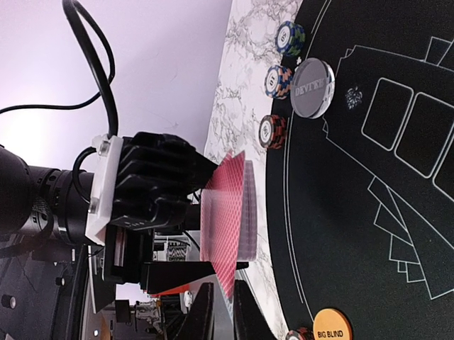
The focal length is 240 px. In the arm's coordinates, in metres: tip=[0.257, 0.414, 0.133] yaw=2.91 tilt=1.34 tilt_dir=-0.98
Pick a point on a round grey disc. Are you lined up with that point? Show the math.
Round grey disc: pixel (313, 83)
Where the gripper would land if lowered straight down: (391, 257)
Offset right in the image ≈ -0.048 m
Offset up in the image ≈ 0.158 m
Image right, in the arm's axes = (cos(yaw), sin(yaw)) = (cos(2.91), sin(2.91)) = (-0.973, 0.230)
Image up, in the arm's axes = (-sin(yaw), cos(yaw)) = (-0.230, -0.973)
Move = offset right · image right + offset up · image up = -0.048 · (-0.973, 0.230) + 0.158 · (-0.230, -0.973) = (0.010, -0.165) m
Goal = tip + move = (0.257, 0.414) + (0.010, -0.165) = (0.267, 0.249) m
Distance to move = √(0.010² + (-0.165)²) = 0.165 m
Lined up (within 0.02 m)? 0.165 ≥ 0.02, so no
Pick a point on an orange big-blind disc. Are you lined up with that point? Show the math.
Orange big-blind disc: pixel (331, 325)
Where the gripper would land if lowered straight down: (391, 257)
Offset right in the image ≈ -0.059 m
Offset up in the image ≈ -0.062 m
Image right, in the arm's axes = (cos(yaw), sin(yaw)) = (cos(2.91), sin(2.91)) = (-0.973, 0.230)
Image up, in the arm's axes = (-sin(yaw), cos(yaw)) = (-0.230, -0.973)
Move = offset right · image right + offset up · image up = -0.059 · (-0.973, 0.230) + (-0.062) · (-0.230, -0.973) = (0.072, 0.047) m
Goal = tip + move = (0.257, 0.414) + (0.072, 0.047) = (0.329, 0.461) m
Distance to move = √(0.072² + 0.047²) = 0.086 m
Lined up (within 0.02 m)? 0.086 ≥ 0.02, so no
